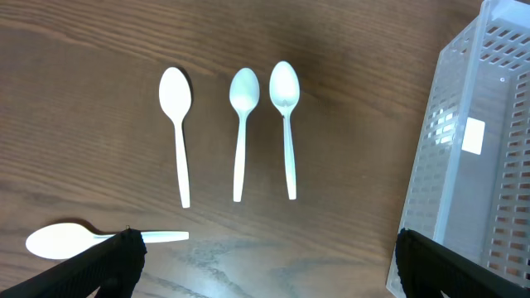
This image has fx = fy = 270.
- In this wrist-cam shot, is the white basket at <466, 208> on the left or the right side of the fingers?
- right
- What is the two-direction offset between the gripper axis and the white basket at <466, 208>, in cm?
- 24.6 centimetres to the right and 13.7 centimetres down
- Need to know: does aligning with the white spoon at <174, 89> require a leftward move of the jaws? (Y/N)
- Y
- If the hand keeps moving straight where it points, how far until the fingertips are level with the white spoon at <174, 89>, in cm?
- 25.6 centimetres
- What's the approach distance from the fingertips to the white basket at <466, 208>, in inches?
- 7.5 inches
